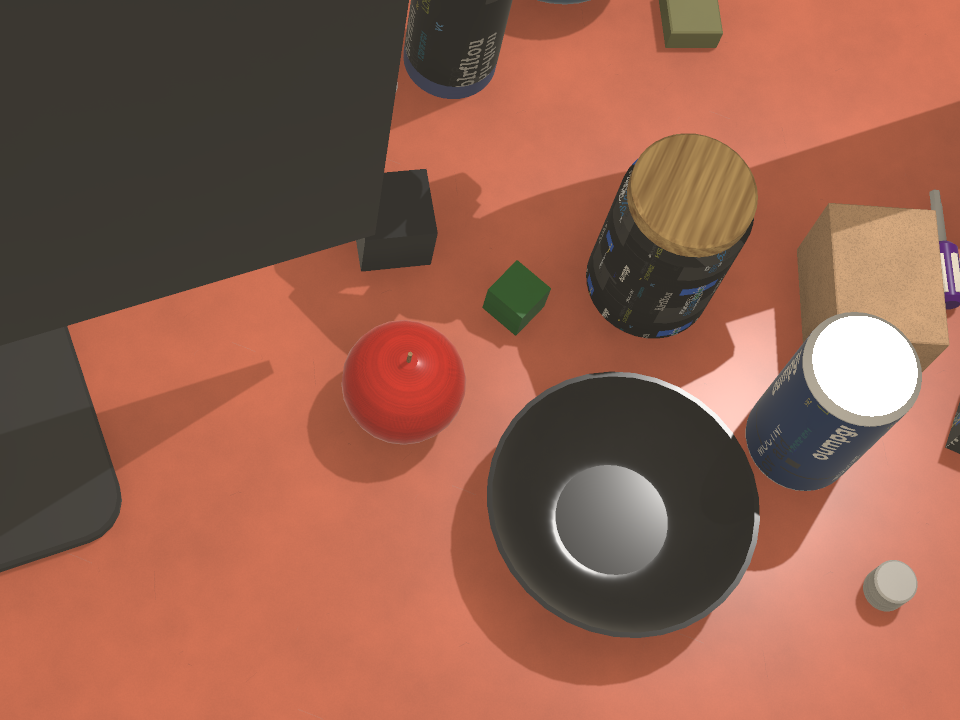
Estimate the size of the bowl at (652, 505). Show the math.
Physical span ≈ 15.4 cm
Edges: (487, 505), (758, 505)
Apparent span = 758 − 487 = 271 px
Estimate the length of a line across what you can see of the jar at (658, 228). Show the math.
Physical span ≈ 7.4 cm
Edges: (613, 201), (727, 269)
Apparent span = √((727 − 613)² + (269 − 201)²) = 133 px
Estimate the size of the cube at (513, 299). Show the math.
Physical span ≈ 3.6 cm
Edges: (497, 320), (535, 275)
Apparent span = √((535 − 497)² + (320 − 275)²) = 59 px
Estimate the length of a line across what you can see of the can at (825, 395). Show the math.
Physical span ≈ 6.4 cm
Edges: (790, 360), (873, 443)
Apparent span = √((873 − 790)² + (443 − 360)²) = 117 px
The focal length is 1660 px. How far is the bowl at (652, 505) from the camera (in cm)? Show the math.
Depth = focal length × physical span ÷ apparent span = 1660 × 15.4 ÷ 271 = 94.3 cm
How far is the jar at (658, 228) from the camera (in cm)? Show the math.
Depth = focal length × physical span ÷ apparent span = 1660 × 7.4 ÷ 133 = 92.4 cm
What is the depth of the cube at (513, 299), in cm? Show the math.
Depth = focal length × physical span ÷ apparent span = 1660 × 3.6 ÷ 59 = 101.3 cm
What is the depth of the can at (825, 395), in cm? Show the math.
Depth = focal length × physical span ÷ apparent span = 1660 × 6.4 ÷ 117 = 90.8 cm
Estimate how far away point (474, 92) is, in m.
1.06
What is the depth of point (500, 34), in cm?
101.7
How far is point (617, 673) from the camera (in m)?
0.93
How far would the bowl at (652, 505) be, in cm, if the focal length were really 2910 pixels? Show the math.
Depth = focal length × physical span ÷ apparent span = 2910 × 15.4 ÷ 271 = 165.4 cm
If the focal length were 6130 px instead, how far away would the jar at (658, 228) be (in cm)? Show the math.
Depth = focal length × physical span ÷ apparent span = 6130 × 7.4 ÷ 133 = 341.1 cm
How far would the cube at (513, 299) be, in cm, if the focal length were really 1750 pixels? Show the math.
Depth = focal length × physical span ÷ apparent span = 1750 × 3.6 ÷ 59 = 106.8 cm
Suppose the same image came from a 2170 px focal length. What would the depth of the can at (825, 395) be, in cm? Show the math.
Depth = focal length × physical span ÷ apparent span = 2170 × 6.4 ÷ 117 = 118.7 cm
